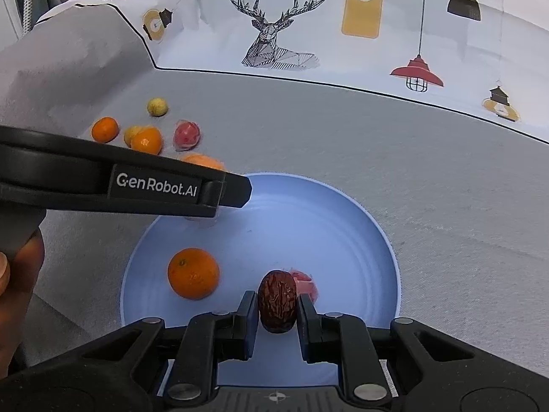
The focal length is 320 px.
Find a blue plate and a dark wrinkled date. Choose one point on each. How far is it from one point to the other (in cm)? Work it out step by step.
Blue plate: at (296, 222), depth ≈ 26.1 cm
Dark wrinkled date: at (277, 294), depth ≈ 14.1 cm
Gap across the image ≈ 3.7 cm
Depth gap = 26.1 - 14.1 = 12.0 cm
Total distance = √(gap across the image² + depth gap²) = √(3.7² + 12.0²) = 12.6 cm
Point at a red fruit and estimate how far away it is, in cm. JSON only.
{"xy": [188, 134], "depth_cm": 32.8}
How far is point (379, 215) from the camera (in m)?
0.27
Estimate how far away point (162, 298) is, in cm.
22.7
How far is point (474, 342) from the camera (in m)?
0.19
